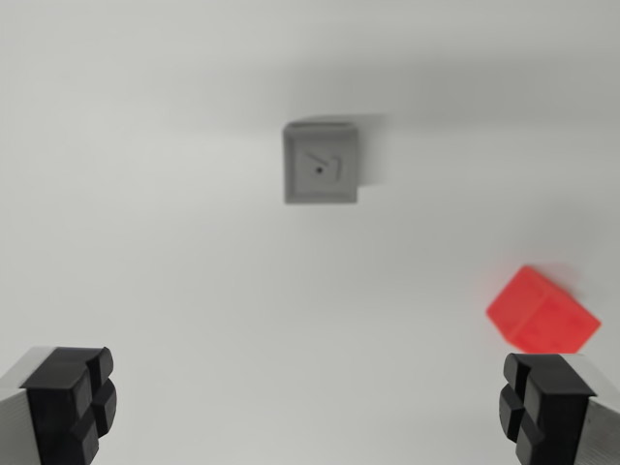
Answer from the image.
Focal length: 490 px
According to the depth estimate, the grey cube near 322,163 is three hundred fifty-five millimetres from the camera.
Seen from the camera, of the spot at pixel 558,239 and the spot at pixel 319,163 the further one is the spot at pixel 558,239.
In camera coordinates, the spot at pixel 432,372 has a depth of four hundred sixty-one millimetres.
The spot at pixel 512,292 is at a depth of four hundred twenty-two millimetres.
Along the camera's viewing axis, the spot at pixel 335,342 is four hundred fifty-four millimetres out.
